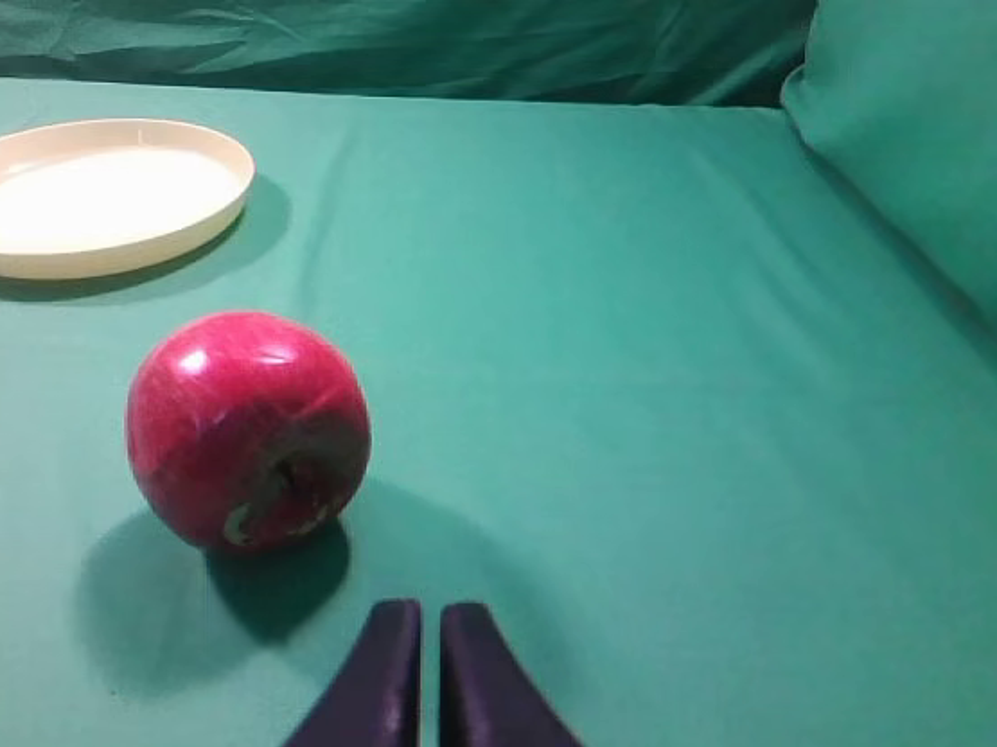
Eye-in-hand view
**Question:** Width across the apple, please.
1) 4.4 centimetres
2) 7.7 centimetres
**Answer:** 2) 7.7 centimetres

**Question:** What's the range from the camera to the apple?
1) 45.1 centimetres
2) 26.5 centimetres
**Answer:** 2) 26.5 centimetres

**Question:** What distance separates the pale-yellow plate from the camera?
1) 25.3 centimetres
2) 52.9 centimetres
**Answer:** 2) 52.9 centimetres

